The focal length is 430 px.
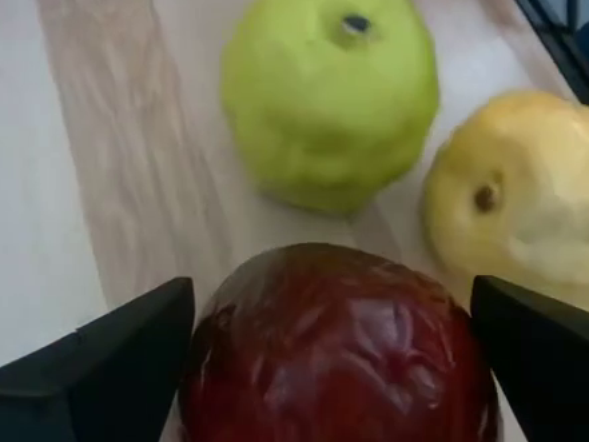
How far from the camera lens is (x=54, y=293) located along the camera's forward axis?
0.143m

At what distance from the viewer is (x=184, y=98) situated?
0.586 feet

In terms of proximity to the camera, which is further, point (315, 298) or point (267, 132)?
point (267, 132)

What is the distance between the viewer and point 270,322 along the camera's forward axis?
0.084 m

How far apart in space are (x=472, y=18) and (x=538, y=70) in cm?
4.5

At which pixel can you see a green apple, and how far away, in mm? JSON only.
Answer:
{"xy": [329, 90], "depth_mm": 118}

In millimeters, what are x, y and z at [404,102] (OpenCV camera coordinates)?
(32, -34, 124)

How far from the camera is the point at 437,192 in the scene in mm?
137

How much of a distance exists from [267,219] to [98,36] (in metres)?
0.107

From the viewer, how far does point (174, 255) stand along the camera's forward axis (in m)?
0.155

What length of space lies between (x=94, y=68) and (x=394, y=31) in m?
0.121

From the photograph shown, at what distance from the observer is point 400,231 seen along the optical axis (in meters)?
0.174

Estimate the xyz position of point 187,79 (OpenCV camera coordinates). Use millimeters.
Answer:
(-45, -60, 182)

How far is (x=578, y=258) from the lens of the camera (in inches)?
4.60

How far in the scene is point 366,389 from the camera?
0.251 feet

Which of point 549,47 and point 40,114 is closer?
point 40,114

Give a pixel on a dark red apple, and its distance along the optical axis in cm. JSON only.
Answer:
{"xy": [335, 357], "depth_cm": 7.8}

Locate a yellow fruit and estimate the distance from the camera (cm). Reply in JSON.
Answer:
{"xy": [550, 195], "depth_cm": 11.8}

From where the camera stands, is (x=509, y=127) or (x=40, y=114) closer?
(x=509, y=127)
